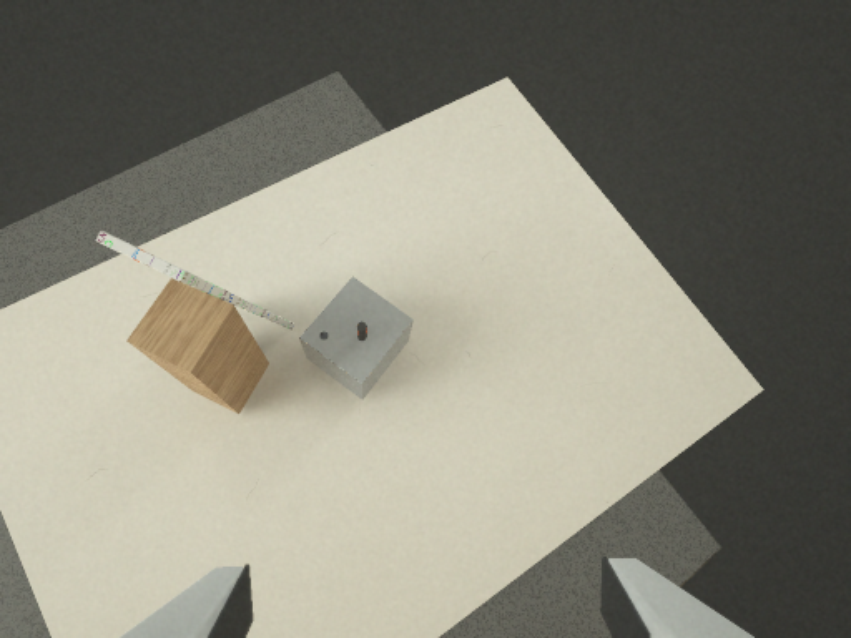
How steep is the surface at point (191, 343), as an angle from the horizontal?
0 deg

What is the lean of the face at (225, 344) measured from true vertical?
0 deg

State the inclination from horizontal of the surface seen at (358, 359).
0 deg

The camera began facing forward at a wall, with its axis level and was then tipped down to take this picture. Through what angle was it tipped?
69 deg

